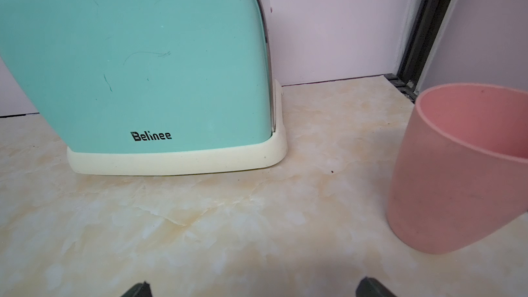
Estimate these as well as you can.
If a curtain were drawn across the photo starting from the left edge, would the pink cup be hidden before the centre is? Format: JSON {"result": "no"}
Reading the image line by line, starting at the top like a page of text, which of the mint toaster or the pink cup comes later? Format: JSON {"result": "the pink cup"}
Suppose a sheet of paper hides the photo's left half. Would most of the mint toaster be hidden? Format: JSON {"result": "yes"}
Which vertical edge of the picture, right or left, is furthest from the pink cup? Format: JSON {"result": "left"}
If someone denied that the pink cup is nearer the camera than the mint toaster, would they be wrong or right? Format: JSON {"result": "wrong"}
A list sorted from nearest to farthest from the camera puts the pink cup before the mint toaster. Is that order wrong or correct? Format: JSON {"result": "correct"}
